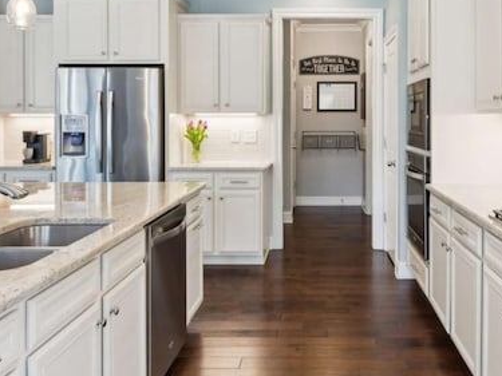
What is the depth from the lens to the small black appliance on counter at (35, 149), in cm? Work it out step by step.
Opposite edges: (35, 130), (35, 163)
Real size across the line of sight ≈ 30.7 cm
Apparent size = 163 - 130 = 33 px
Focal length ≈ 500 px
Depth = focal length · real size / apparent size = 500 · 30.7 / 33 = 465.2 cm
